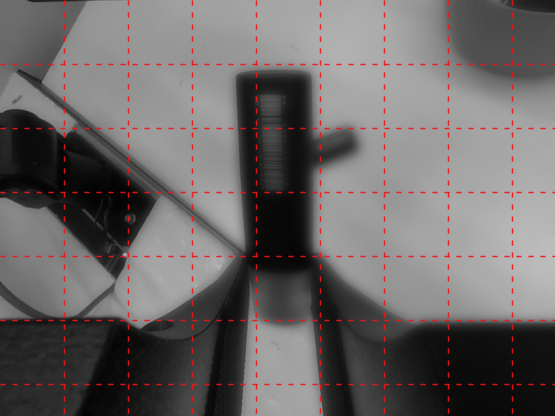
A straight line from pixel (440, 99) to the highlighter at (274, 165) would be 10.5 inches long.
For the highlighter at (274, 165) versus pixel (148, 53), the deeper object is pixel (148, 53).
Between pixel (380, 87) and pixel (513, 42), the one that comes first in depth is pixel (513, 42).
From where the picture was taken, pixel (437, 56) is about 12.7 inches away.
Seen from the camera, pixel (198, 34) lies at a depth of 17.2 inches.
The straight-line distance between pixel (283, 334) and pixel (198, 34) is 15.0 inches.
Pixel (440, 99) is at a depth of 12.4 inches.
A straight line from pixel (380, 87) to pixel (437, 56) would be 2.3 inches long.
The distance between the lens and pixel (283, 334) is 12.8 inches.
